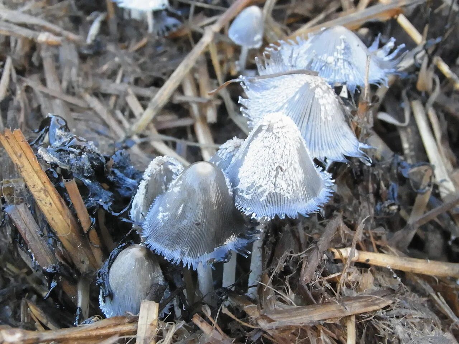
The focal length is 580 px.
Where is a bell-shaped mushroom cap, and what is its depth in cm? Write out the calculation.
Position in the image: (340, 57)
Opposite edges: (268, 48), (396, 65)
Apparent span = √((396 - 268)² + (65 - 48)²) = 129 px
Actual span ≈ 3.6 cm
Distance from the camera = focal length · actual span / apparent span = 580 · 3.6 / 129 = 16.2 cm
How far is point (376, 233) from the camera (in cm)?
15.7
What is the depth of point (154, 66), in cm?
20.9
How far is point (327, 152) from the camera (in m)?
0.15
